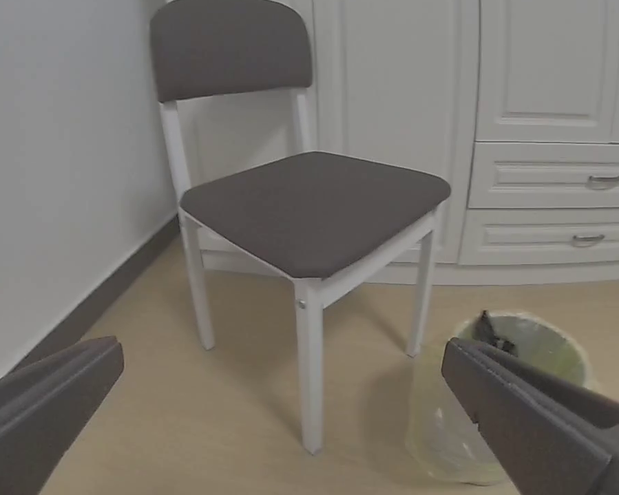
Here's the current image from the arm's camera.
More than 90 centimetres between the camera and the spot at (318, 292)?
No
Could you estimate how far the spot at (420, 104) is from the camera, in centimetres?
80.9
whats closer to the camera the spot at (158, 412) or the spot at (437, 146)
spot at (158, 412)
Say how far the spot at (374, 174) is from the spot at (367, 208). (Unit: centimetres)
16.0
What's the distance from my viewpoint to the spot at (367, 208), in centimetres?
54.3
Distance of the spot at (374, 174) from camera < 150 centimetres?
Yes
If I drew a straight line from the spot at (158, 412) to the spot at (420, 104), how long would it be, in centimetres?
92.2
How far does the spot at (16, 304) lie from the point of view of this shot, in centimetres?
66.9
